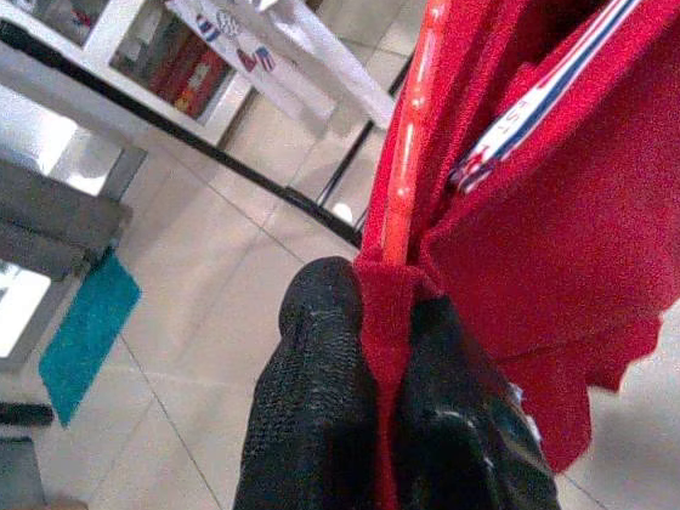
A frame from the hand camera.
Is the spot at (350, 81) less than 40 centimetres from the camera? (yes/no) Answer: No.
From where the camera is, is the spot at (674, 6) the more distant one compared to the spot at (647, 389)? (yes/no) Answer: No.
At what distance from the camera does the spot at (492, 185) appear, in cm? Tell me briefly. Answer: Somewhere near 8.4 centimetres.
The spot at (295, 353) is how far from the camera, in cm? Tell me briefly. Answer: 6.5 centimetres or so.
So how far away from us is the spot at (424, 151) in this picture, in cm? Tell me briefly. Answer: Approximately 7.8 centimetres.
